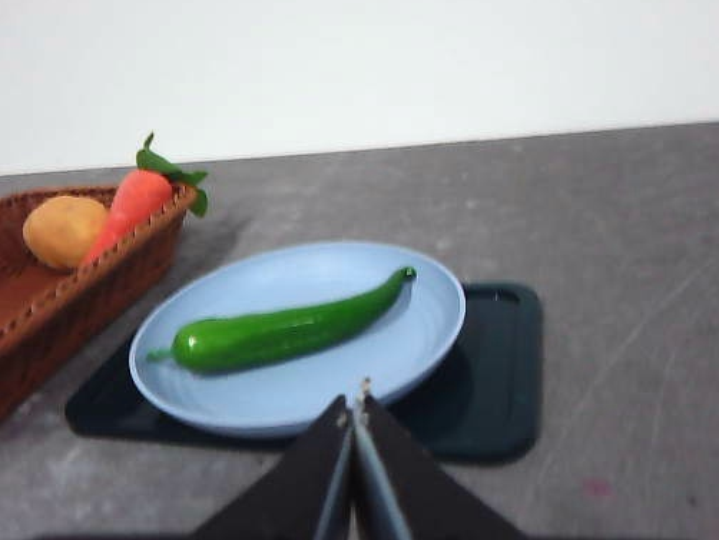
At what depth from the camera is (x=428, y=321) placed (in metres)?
0.392

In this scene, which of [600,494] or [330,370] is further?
[330,370]

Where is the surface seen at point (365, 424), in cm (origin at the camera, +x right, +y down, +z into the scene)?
(0.1, 2.7, 11.3)

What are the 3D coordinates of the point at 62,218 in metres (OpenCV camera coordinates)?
(-0.234, -0.040, 0.509)

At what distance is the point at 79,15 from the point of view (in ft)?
2.472

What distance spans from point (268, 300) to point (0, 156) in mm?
608

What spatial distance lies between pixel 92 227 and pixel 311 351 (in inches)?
8.99

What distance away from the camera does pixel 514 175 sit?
24.52 inches

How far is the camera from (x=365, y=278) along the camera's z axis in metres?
0.446

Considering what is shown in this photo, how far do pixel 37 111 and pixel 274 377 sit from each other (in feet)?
2.057

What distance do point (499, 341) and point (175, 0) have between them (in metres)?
0.567

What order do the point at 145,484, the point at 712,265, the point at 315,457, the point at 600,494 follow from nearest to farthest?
the point at 315,457
the point at 600,494
the point at 145,484
the point at 712,265

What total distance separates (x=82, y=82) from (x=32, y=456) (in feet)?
1.890

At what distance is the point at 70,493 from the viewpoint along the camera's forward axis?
31.7cm

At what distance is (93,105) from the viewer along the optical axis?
804 millimetres

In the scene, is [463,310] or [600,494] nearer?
[600,494]

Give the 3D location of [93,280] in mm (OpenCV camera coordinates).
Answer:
(-168, 6, 407)

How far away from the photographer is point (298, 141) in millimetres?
782

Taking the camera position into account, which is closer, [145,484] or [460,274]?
[145,484]

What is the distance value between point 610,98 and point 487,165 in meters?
0.160

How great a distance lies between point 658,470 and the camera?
28.2 cm

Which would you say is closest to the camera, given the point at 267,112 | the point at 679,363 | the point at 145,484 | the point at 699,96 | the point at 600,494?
the point at 600,494

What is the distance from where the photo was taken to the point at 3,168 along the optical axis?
0.865 metres
